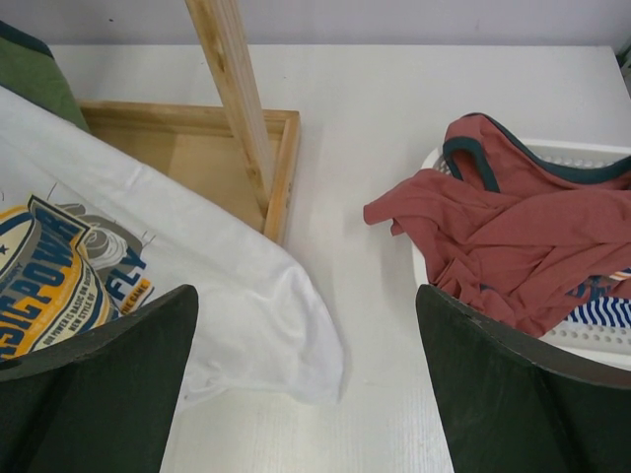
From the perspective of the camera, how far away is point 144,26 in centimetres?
64.5

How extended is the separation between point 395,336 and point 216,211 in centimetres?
24.8

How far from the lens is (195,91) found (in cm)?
61.7

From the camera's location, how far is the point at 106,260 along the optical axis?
0.41 meters

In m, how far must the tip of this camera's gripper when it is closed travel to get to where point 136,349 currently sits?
0.07

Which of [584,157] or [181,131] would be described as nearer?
[584,157]

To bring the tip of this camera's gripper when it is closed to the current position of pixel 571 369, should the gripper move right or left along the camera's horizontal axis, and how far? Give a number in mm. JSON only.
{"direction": "right", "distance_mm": 54}

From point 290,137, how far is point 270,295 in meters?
0.21

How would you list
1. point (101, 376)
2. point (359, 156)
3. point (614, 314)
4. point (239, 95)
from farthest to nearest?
1. point (359, 156)
2. point (614, 314)
3. point (239, 95)
4. point (101, 376)

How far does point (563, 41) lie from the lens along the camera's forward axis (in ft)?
2.04

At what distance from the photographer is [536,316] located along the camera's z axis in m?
0.43

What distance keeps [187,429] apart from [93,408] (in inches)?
15.33

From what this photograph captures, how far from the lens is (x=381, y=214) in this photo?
0.42 m

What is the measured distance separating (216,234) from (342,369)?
20.3cm

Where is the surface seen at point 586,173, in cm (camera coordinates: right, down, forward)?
(31.4, -7.6, 44.3)

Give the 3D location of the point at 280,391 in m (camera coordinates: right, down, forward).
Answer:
(-0.038, 0.165, 0.417)

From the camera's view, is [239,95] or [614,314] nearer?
[239,95]

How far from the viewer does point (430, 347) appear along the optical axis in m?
0.13

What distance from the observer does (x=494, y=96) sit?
586 millimetres

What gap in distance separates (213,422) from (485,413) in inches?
15.40

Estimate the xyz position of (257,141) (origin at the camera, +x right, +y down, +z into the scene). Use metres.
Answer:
(-0.057, -0.097, 0.381)

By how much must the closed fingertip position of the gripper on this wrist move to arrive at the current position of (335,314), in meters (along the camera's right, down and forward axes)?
(0.028, 0.069, 0.310)

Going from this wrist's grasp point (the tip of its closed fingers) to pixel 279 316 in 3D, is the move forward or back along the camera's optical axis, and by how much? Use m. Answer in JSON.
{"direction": "forward", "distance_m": 0.288}

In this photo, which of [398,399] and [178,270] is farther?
[178,270]

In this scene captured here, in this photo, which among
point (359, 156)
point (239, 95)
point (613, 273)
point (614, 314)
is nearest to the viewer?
point (239, 95)

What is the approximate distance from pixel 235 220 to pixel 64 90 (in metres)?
0.24

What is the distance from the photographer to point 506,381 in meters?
0.08
